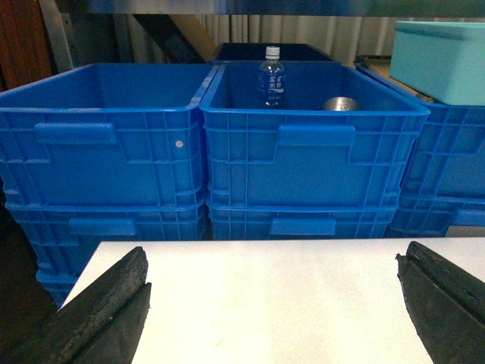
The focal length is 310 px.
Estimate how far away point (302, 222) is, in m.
0.48
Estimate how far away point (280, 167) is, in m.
0.45
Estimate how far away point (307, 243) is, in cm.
49.0
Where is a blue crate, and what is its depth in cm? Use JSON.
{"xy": [295, 155], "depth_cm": 43.7}
